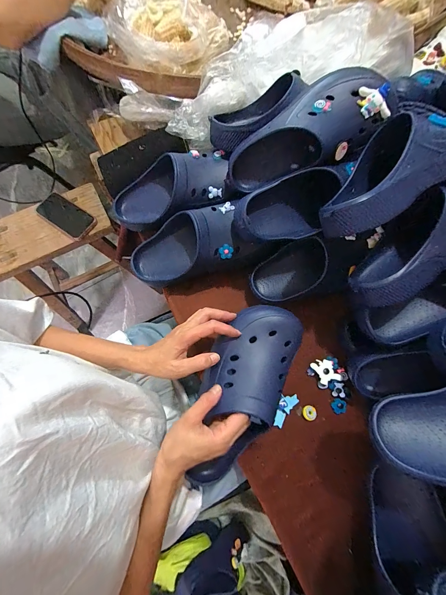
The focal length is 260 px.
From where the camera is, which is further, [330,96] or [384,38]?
[384,38]

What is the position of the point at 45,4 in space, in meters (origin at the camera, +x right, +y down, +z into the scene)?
(-0.408, -0.670, 0.605)

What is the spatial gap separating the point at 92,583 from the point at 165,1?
3.283 ft

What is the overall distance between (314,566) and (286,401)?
23.6cm

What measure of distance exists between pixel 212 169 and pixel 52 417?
1.481 feet

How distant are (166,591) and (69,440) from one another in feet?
3.08

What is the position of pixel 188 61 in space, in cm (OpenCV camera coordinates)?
(-7.9, -53.2, 59.5)

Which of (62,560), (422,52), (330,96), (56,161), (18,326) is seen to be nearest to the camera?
(62,560)

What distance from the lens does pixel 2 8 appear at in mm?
563

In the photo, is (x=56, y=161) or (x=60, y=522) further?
(x=56, y=161)

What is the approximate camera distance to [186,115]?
19.45 inches

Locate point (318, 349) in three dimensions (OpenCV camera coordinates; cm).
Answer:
(17.9, 9.8, 49.7)

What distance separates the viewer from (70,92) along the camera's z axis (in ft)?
2.42

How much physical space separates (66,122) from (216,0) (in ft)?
1.86

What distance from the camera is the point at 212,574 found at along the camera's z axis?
2.366ft

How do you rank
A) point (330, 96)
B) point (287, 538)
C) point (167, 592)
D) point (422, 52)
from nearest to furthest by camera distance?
point (330, 96) → point (287, 538) → point (422, 52) → point (167, 592)

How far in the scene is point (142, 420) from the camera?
0.36 m

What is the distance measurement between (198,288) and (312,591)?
0.50 meters

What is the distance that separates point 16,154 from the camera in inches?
35.79

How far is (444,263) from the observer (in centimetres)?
35.7

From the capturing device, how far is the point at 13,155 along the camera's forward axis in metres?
0.91

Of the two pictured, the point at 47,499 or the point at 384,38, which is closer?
the point at 47,499

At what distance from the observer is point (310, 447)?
18.01 inches
